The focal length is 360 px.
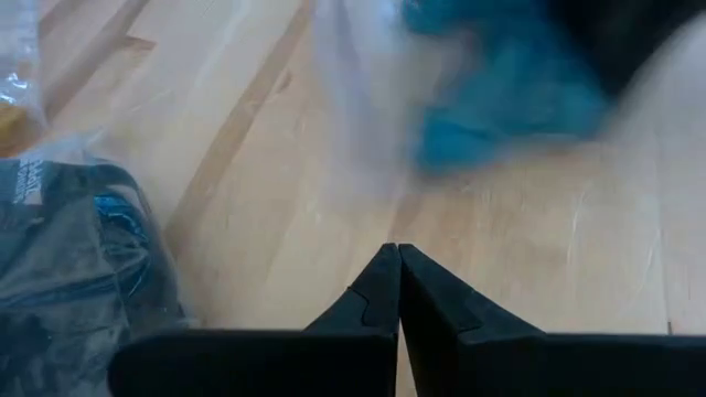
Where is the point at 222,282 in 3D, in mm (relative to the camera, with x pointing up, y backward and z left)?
(-38, -165, 62)

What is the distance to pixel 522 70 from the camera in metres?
0.219

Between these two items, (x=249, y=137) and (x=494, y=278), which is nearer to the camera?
(x=494, y=278)

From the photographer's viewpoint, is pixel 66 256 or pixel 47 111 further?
pixel 47 111

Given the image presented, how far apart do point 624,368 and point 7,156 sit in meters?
0.275

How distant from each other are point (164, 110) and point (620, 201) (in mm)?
257

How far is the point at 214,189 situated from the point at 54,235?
0.073 meters

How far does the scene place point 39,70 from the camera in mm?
224

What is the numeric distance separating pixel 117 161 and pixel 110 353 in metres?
0.118

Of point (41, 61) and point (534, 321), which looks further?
point (41, 61)

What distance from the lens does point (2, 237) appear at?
12.4 centimetres

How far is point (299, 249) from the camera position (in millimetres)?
172

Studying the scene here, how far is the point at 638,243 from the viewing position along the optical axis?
0.570 ft

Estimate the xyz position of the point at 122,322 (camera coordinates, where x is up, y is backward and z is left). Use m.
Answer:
(-0.037, -0.109, 0.072)

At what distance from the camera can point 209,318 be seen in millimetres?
158

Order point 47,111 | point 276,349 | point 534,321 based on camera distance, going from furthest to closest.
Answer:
point 47,111 > point 534,321 > point 276,349

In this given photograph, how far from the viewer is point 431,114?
20.8 centimetres

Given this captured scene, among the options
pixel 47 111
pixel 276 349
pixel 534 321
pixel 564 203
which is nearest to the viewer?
pixel 276 349

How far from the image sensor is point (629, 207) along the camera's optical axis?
0.597ft

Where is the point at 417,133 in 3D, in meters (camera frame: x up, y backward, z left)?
(0.038, -0.202, -0.035)

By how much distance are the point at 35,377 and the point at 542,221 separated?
0.687 ft

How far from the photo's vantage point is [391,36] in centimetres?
23.6

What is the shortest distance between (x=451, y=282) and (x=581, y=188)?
0.489 feet
